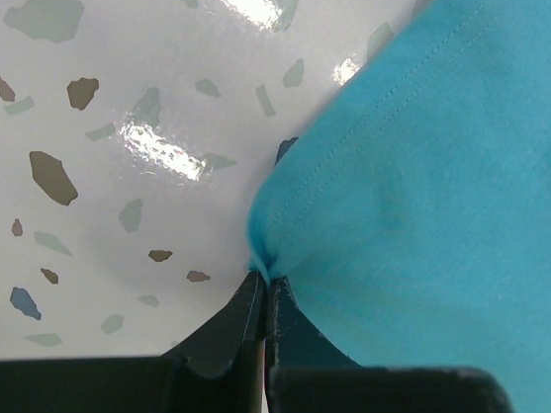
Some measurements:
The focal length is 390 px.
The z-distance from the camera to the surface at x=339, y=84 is 12.9 centimetres.
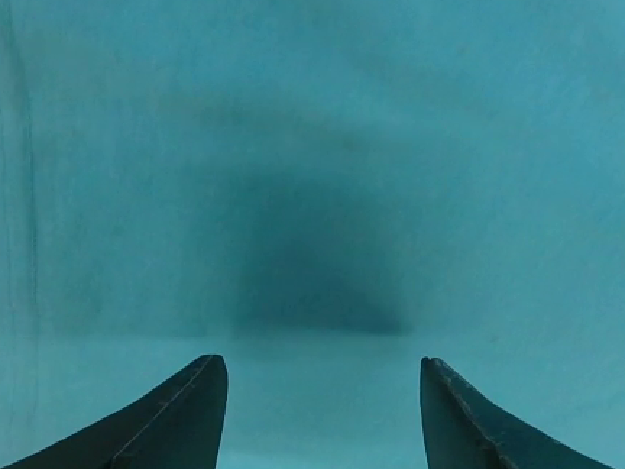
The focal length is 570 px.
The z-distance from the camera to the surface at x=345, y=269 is 15.5 centimetres.
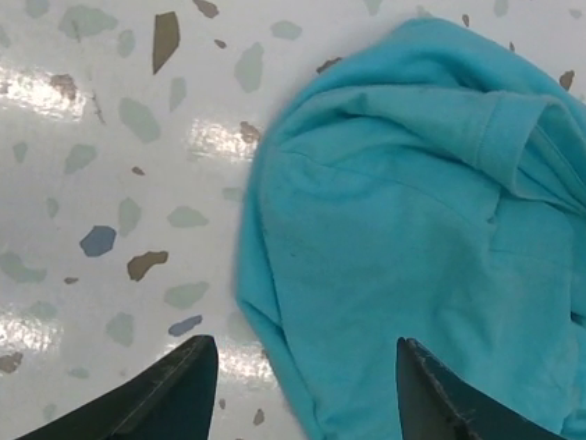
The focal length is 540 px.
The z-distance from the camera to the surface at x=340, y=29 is 26.0 centimetres.
